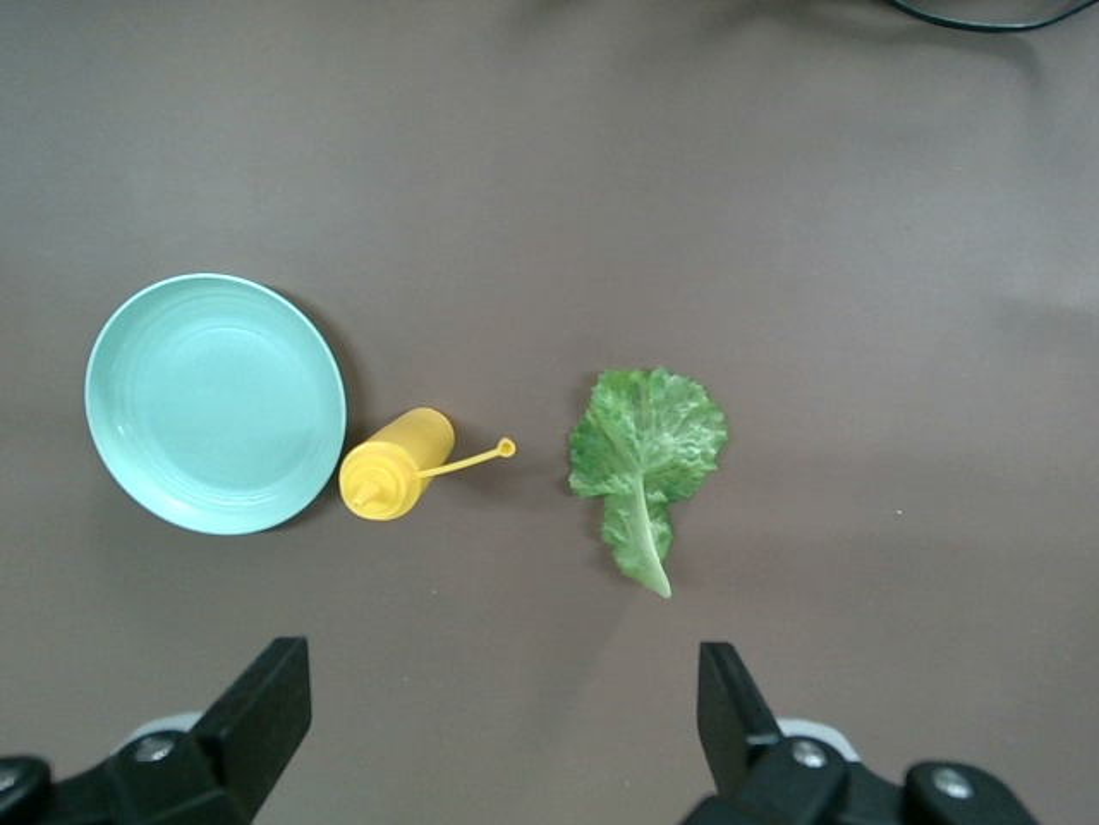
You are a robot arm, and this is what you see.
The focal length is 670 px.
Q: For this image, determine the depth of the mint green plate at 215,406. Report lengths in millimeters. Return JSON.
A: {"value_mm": 518}
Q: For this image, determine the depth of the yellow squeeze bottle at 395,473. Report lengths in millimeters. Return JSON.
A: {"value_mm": 380}
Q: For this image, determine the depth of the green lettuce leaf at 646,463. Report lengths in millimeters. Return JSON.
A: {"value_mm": 506}
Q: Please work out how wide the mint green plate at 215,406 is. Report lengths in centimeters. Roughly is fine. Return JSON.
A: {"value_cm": 20}
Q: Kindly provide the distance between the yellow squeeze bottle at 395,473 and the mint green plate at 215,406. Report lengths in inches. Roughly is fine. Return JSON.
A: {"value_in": 9}
